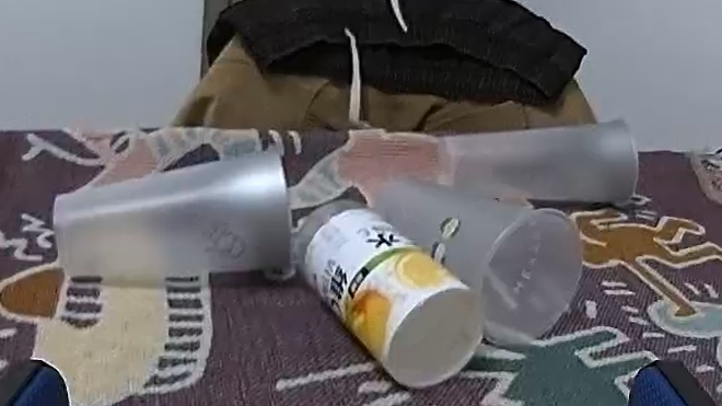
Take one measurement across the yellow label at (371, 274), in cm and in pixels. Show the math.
Real span ≈ 5.7 cm
Edges: (332, 308), (408, 242)
Span in the image = √((408 − 332)² + (308 − 242)²) = 101 px
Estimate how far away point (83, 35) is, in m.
1.70
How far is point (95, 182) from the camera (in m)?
0.54
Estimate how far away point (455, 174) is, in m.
0.62
